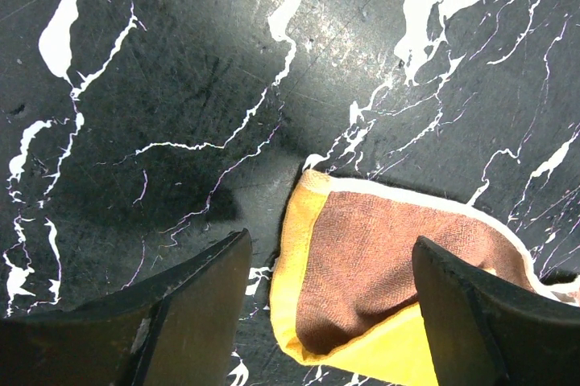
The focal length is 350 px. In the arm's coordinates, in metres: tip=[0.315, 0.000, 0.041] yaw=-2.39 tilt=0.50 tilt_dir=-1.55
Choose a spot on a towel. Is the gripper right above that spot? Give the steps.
Towel: pixel (344, 301)
Where the gripper would land: (316, 216)
Offset right in the picture ≈ 0.014 m
Offset up in the picture ≈ -0.060 m
Picture right, in the arm's axes = (cos(yaw), sin(yaw)) = (cos(-2.39), sin(-2.39)) = (-0.731, -0.683)
Picture up, in the arm's axes = (-sin(yaw), cos(yaw)) = (0.683, -0.731)
Move = offset right × picture right + offset up × picture up = 0.014 × (-0.731, -0.683) + (-0.060) × (0.683, -0.731) = (-0.051, 0.034) m
Target = tip + move = (0.315, 0.000) + (-0.051, 0.034) = (0.264, 0.034) m
Distance to move = √((-0.051)² + 0.034²) = 0.061 m
Lined up (within 0.02 m)? 0.061 ≥ 0.02, so no
